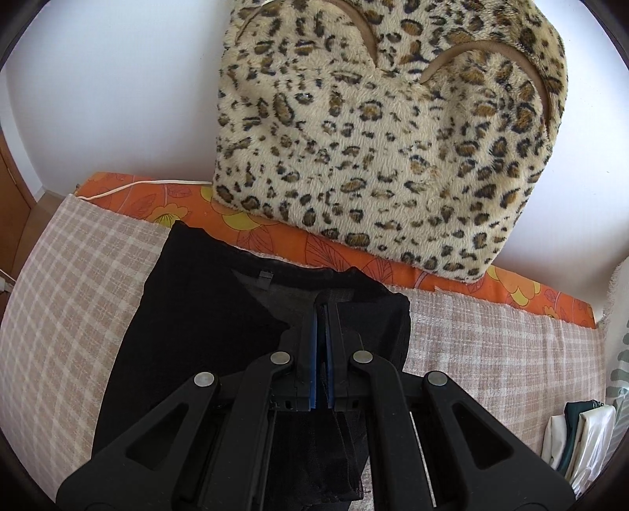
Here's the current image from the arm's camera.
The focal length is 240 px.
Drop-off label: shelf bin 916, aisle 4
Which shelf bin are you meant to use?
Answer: Bin 916
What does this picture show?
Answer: My gripper is over a black garment laid on a checked cloth, with a leopard-print cushion-like item behind it.
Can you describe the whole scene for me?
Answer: A black garment lies spread on a pale checked cover, with my black gripper reaching over it. Behind it, a fuzzy leopard-print item with curved brown trim leans against a white wall, on a strip of orange floral fabric. Some folded white and dark fabric sits at the lower right.
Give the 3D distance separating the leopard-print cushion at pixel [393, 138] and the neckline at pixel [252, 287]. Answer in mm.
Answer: Around 196 mm.
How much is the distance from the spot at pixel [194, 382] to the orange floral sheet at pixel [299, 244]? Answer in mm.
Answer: Around 217 mm.
